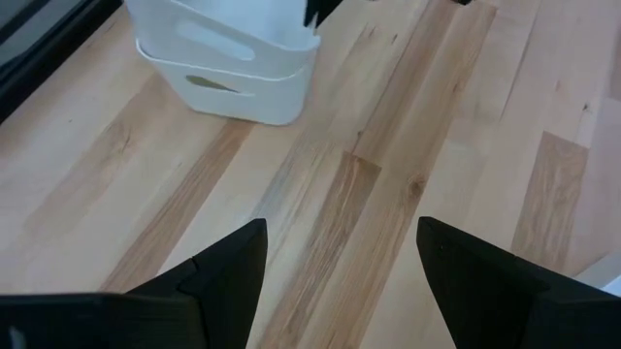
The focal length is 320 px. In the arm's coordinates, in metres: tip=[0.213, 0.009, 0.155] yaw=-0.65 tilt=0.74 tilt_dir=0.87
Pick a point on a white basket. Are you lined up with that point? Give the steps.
White basket: at (255, 98)
Spot straight below the gripper: (317, 277)
Offset right in the picture ≈ -0.055 m
Offset up in the picture ≈ 0.139 m
Picture right, in the arm's axes = (cos(yaw), sin(yaw)) = (cos(-0.65), sin(-0.65)) = (0.796, -0.605)
Picture up, in the arm's axes = (-sin(yaw), cos(yaw)) = (0.605, 0.796)
Move = offset right × picture right + offset up × picture up = -0.055 × (0.796, -0.605) + 0.139 × (0.605, 0.796) = (0.040, 0.144) m
Target = tip + move = (0.213, 0.009) + (0.040, 0.144) = (0.253, 0.153) m
Length of the move = √(0.040² + 0.144²) = 0.149 m
Lined up (within 0.02 m)? 0.149 ≥ 0.02, so no
